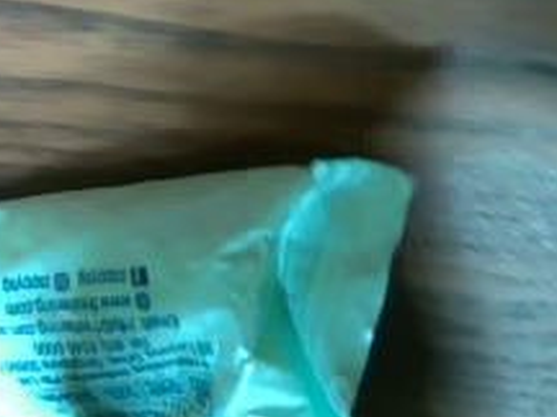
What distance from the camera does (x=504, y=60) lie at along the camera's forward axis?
0.237ft

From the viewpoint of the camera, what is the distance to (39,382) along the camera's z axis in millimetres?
103

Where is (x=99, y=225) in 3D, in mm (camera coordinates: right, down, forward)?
(-19, 2, 95)

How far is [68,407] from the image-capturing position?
0.103 meters

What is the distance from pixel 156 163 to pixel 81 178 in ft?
0.036

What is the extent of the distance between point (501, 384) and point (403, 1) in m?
0.050

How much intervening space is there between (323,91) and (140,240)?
1.02 inches

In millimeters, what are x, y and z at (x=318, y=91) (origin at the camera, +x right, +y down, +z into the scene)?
(4, -11, 82)

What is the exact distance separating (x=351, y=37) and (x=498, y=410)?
5.2 cm

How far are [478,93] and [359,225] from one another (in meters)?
0.019

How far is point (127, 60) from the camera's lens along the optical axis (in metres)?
0.088

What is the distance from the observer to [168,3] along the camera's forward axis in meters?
0.081

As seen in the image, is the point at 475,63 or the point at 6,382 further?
the point at 6,382

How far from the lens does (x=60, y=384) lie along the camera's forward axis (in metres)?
0.101

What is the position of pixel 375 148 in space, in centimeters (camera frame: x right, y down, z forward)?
(1.0, -0.6, 8.3)

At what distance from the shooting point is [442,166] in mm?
82

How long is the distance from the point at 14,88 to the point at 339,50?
38mm

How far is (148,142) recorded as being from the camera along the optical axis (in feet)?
0.308

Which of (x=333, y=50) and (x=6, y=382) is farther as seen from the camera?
(x=6, y=382)

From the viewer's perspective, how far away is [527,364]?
94 millimetres

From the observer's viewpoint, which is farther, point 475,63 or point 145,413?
point 145,413
